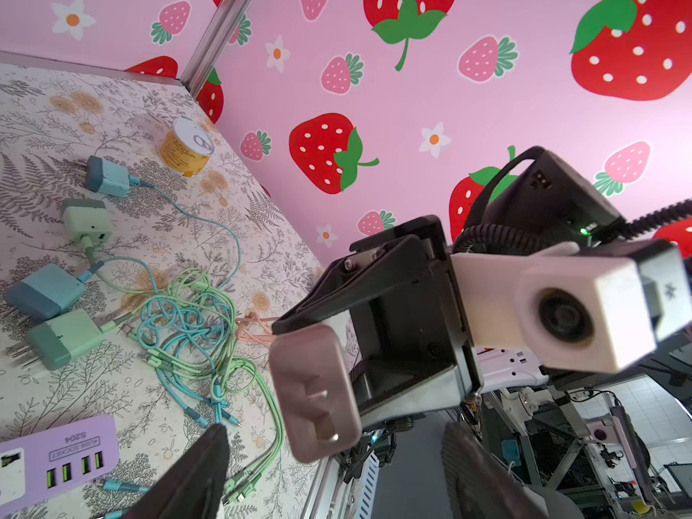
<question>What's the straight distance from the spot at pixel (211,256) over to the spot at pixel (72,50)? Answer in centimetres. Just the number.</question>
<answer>39.5</answer>
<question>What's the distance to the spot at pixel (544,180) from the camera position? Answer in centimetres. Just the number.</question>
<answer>19.1</answer>
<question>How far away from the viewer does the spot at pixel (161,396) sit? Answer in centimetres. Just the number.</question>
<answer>33.8</answer>
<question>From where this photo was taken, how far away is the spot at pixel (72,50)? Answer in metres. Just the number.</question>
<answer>0.486</answer>
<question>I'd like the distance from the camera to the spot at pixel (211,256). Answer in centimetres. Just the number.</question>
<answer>49.8</answer>
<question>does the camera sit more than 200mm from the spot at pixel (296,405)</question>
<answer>No</answer>
